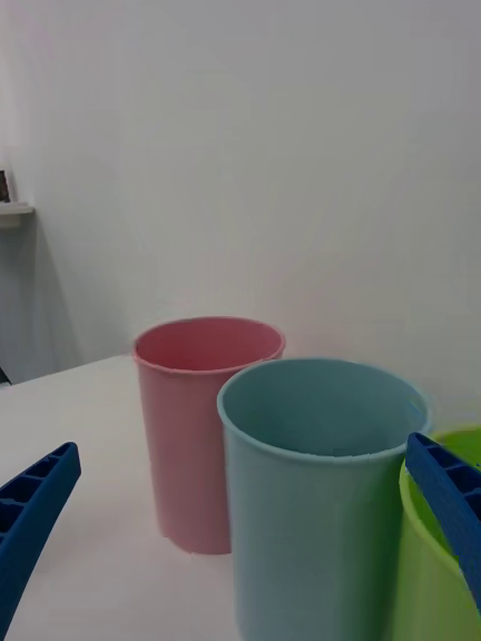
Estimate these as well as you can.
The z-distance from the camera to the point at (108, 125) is 34.9 inches.
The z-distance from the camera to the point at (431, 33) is 15.5 inches.
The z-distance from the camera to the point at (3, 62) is 50.4 inches.
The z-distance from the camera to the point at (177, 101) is 27.4 inches.
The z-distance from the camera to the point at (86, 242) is 43.7 inches.
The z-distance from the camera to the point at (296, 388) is 16.6 inches.
